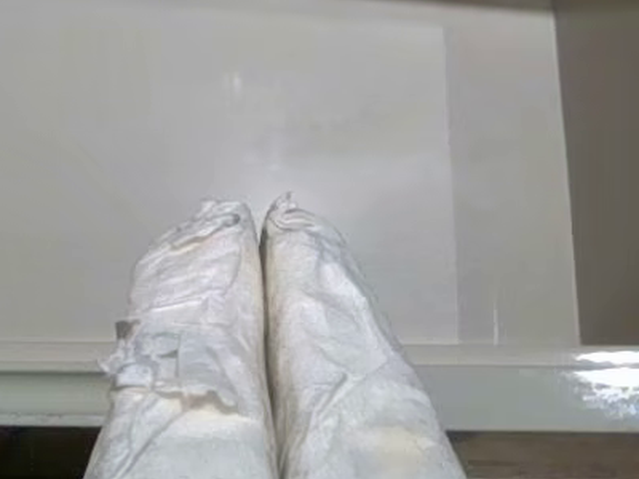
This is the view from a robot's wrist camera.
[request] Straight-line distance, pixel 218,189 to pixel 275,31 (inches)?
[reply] 3.6 in
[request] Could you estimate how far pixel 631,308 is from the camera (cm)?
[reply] 45.5 cm
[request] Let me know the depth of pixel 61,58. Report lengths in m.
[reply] 0.525 m
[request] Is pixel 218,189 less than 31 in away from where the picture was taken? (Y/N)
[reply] Y
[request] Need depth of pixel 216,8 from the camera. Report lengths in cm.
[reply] 54.1 cm
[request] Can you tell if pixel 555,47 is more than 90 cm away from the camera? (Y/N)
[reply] N
